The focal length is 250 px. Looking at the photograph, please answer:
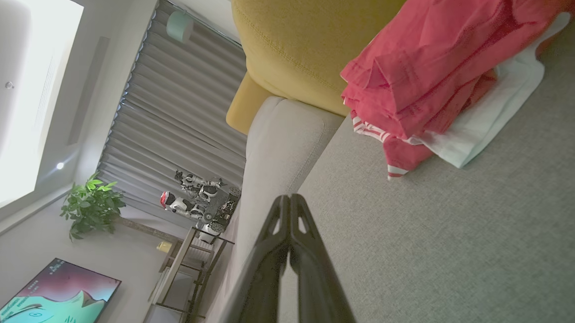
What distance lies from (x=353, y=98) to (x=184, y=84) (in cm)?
382.7

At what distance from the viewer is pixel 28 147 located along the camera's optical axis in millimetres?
2529

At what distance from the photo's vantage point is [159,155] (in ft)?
12.474

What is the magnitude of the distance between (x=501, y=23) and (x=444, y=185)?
0.107 metres

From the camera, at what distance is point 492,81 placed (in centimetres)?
18.0

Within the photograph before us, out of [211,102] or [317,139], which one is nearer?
[317,139]

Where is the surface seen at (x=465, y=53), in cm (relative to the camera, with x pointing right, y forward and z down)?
(11.0, 15.5, -6.7)

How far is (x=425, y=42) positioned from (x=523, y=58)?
61mm

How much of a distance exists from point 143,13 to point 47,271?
3201 millimetres

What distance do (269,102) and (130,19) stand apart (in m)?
2.436

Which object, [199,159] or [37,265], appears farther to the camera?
[199,159]

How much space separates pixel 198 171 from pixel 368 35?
149.31 inches

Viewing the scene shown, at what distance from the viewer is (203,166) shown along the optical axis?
154.72 inches

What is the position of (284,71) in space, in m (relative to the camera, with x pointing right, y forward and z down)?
(-0.008, 0.597, -0.210)

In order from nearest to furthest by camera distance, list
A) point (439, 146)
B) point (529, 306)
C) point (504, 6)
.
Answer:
1. point (529, 306)
2. point (504, 6)
3. point (439, 146)

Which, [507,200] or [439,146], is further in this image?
[439,146]

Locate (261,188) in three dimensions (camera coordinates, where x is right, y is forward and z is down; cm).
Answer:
(-8.5, 80.7, 9.1)

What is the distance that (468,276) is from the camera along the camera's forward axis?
0.141 metres

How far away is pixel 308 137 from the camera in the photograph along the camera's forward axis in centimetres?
69.5

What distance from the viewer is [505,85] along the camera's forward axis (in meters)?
0.172

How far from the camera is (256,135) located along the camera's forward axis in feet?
5.989

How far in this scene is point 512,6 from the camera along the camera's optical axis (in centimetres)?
13.9

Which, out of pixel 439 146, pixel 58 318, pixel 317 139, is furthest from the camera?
pixel 58 318
